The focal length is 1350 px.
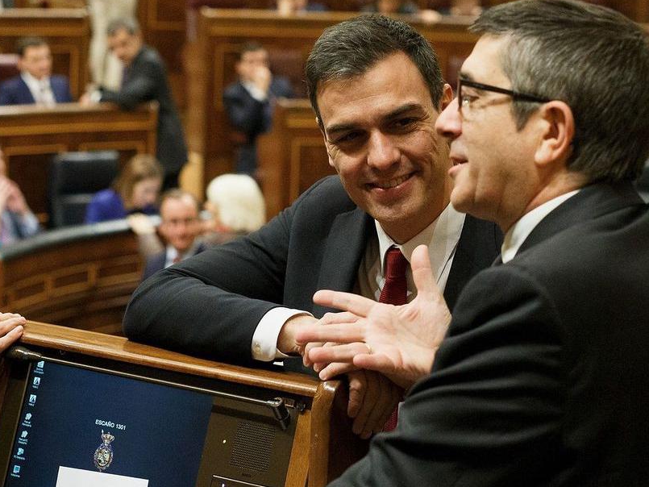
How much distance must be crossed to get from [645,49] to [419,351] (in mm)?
420

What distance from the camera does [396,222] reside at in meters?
1.80

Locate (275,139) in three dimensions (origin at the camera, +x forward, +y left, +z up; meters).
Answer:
(7.13, 0.26, 0.54)

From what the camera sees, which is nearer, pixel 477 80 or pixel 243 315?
pixel 477 80

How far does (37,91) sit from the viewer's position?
740 cm

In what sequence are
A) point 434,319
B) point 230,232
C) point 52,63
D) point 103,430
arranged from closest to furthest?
point 434,319
point 103,430
point 230,232
point 52,63

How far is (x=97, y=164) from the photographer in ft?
22.9

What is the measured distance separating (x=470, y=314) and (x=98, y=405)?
0.74 metres

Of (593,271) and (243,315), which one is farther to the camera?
(243,315)

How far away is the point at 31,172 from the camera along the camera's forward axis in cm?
701

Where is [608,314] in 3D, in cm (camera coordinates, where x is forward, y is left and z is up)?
(121, -26, -6)

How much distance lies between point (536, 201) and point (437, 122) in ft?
0.54

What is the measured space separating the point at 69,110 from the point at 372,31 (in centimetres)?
552

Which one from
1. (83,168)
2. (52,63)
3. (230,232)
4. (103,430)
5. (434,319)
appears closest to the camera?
(434,319)

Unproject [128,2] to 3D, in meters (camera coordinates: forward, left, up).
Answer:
(8.99, 1.28, 1.58)

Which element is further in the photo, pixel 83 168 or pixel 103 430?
pixel 83 168

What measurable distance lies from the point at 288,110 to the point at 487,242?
532 centimetres

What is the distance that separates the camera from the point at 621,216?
1.28 metres

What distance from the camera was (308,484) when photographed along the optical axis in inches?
63.9

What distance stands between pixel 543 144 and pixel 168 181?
6457 mm

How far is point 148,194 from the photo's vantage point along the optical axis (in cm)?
636

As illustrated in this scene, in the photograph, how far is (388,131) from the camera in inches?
71.2

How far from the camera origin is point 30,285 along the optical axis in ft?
17.7
